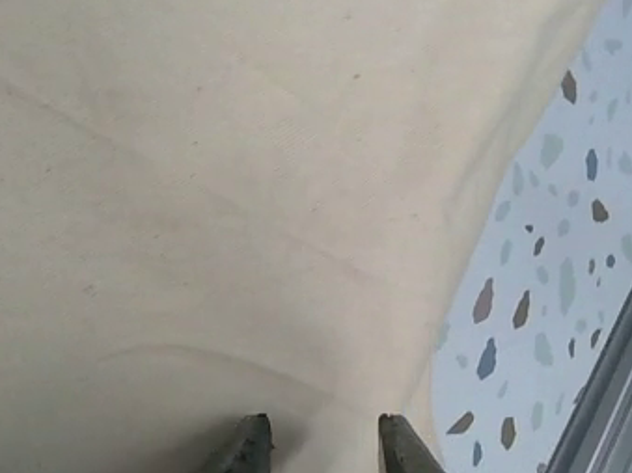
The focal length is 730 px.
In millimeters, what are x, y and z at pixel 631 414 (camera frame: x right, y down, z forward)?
(188, 106, 414)

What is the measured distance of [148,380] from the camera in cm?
15.1

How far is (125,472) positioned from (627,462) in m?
0.359

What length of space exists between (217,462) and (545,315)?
26.4cm

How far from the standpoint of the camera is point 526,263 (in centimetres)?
32.9

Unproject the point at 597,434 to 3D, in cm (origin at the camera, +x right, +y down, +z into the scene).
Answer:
(15.8, 11.1, 38.9)

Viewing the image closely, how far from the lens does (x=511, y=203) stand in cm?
31.9

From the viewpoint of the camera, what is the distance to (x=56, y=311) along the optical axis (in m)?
0.138

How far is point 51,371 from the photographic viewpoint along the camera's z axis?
0.138 meters

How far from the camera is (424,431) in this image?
0.933 feet

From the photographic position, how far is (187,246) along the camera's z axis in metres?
0.155

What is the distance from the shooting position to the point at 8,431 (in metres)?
0.134

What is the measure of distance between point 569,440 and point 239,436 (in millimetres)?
293

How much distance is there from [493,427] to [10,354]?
0.787ft

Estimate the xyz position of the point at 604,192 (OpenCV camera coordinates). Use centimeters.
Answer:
(15.2, -2.3, 37.5)

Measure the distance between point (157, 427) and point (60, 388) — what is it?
0.078 ft

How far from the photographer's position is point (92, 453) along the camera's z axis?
0.145 m

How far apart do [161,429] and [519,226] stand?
0.705 ft
